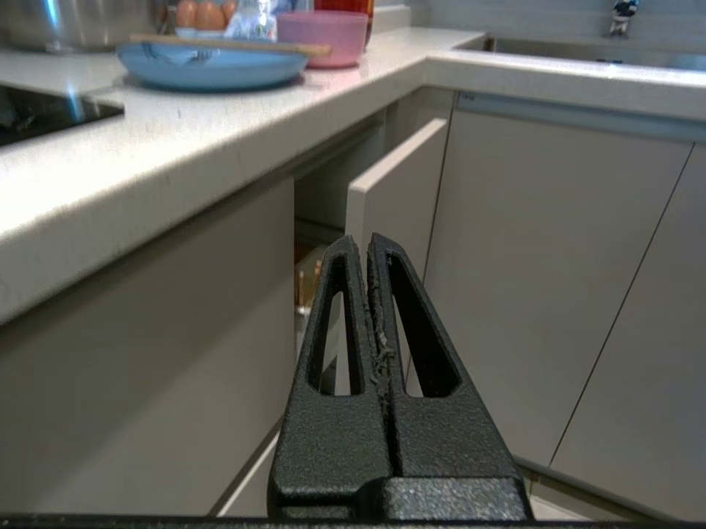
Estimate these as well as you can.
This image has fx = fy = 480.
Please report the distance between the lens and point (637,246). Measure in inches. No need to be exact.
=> 29
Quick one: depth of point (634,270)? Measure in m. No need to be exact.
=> 0.75
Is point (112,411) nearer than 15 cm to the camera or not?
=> no
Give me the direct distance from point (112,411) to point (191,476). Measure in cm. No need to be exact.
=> 17
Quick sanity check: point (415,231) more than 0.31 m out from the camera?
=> yes
